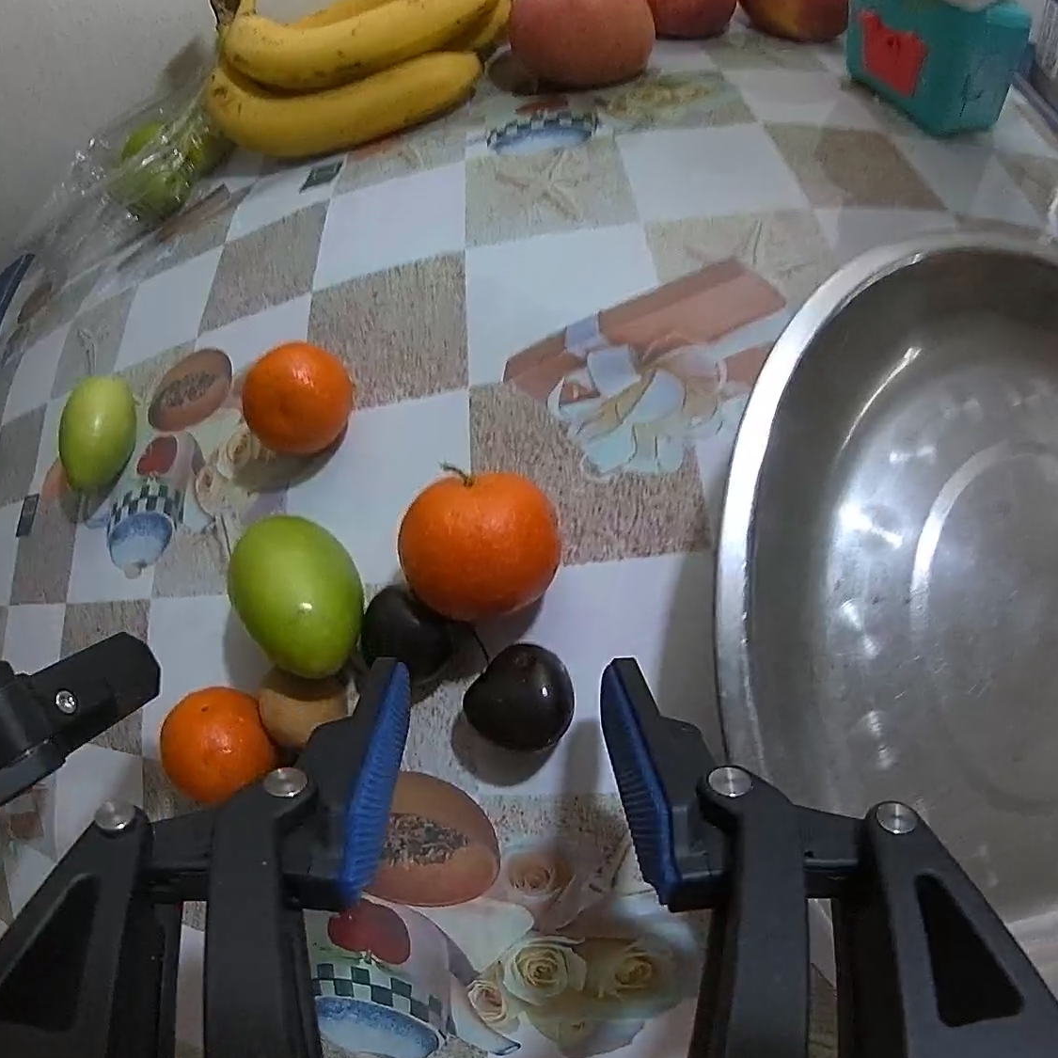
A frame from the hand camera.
**Question:** Assuming the lens faces south, is the dark plum east or west of the green mango?
**Answer:** West

**Question:** If the green mango and the dark plum traded places in a tray, with the green mango moving to where the dark plum is, which way in the image would the green mango move, left or right?
**Answer:** Right

